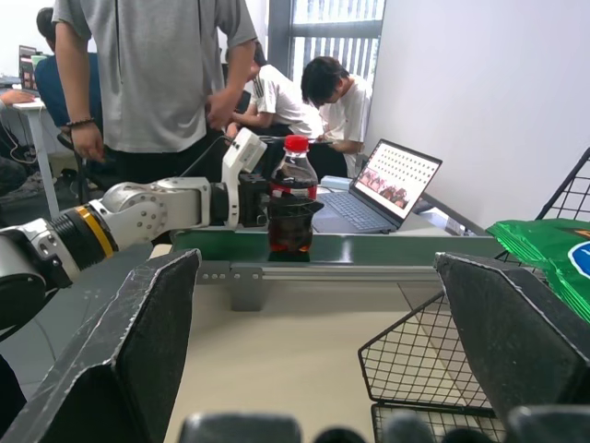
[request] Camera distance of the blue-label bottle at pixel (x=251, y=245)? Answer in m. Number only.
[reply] Can't see any blue-label bottle
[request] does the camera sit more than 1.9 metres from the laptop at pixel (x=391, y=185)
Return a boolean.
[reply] False
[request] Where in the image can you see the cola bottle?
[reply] (x=292, y=197)
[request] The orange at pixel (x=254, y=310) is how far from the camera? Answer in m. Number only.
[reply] Not in this picture
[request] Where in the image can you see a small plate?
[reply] No small plate visible
